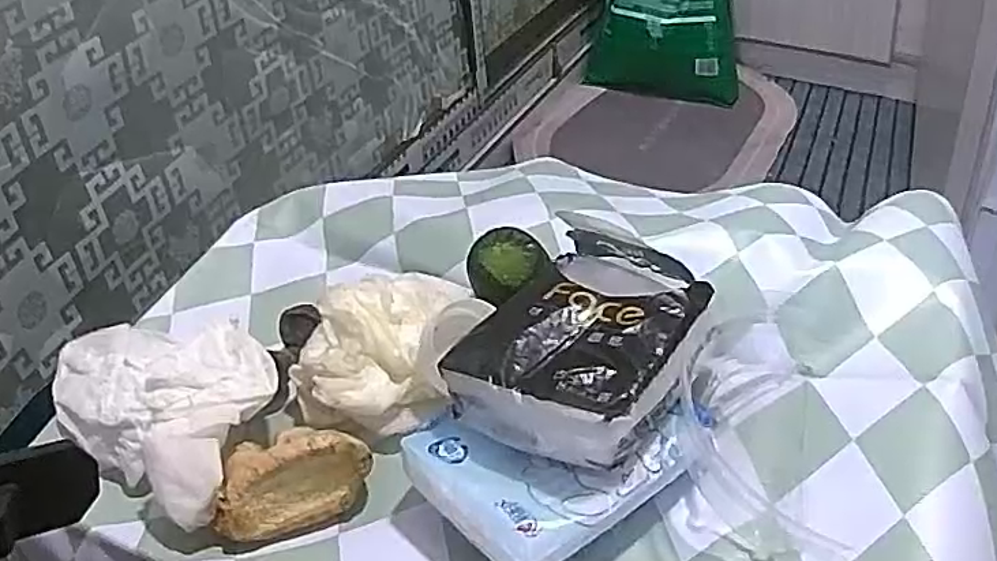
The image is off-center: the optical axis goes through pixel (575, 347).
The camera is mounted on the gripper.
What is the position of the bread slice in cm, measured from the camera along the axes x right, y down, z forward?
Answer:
-7.5, 3.5, 22.0
